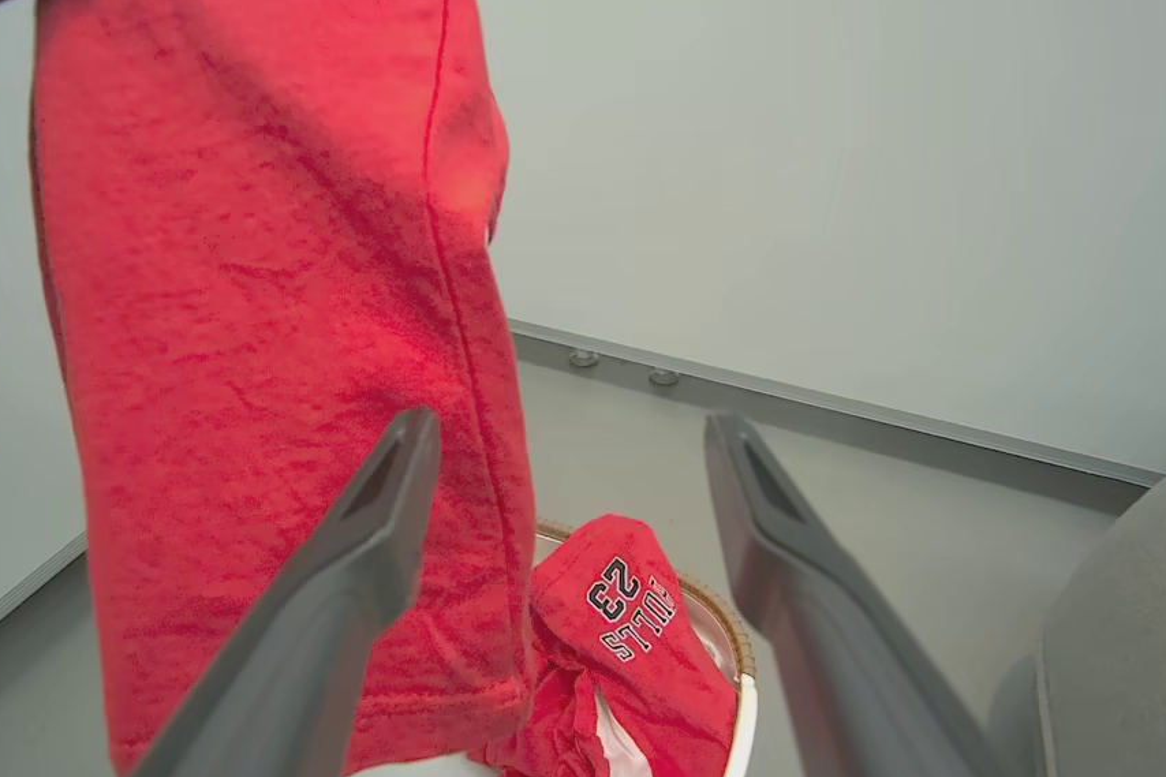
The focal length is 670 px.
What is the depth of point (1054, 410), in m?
0.610
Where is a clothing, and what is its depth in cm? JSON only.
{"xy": [271, 133], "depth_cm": 12.7}
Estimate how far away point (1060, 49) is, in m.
0.465
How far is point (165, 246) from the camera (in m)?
0.128
